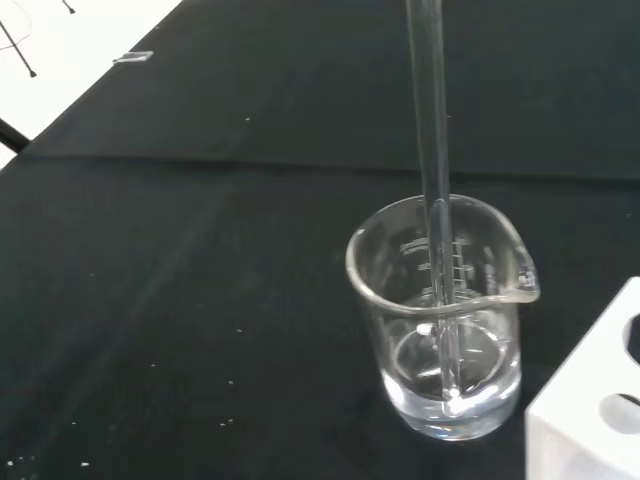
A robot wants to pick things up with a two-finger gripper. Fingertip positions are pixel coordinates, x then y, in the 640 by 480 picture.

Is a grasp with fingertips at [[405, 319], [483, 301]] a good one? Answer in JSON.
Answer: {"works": false, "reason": "too_narrow"}

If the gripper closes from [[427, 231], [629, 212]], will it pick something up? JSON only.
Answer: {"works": false, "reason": "finger_hits_object"}

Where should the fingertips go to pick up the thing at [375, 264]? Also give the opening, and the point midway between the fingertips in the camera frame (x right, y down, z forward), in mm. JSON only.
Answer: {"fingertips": [[337, 310], [552, 282]], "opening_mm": 90, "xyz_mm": [50, 24, 260]}

